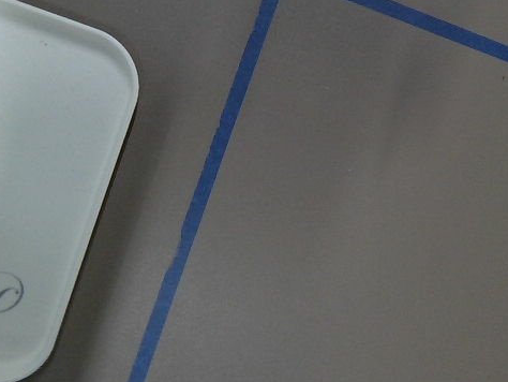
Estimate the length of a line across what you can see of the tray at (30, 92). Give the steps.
Physical size ~ 22.7 cm
Edge pixels: (28, 5), (28, 373)
Size in the image = 373 - 5 = 368 px
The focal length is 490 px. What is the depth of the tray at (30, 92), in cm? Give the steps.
Distance = focal length * physical size / size in the image = 490 * 22.7 / 368 = 30.2 cm
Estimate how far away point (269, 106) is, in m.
0.321
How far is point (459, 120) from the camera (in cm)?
33.3
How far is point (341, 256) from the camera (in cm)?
32.9
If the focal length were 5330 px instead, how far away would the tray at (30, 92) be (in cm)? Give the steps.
Distance = focal length * physical size / size in the image = 5330 * 22.7 / 368 = 328.8 cm
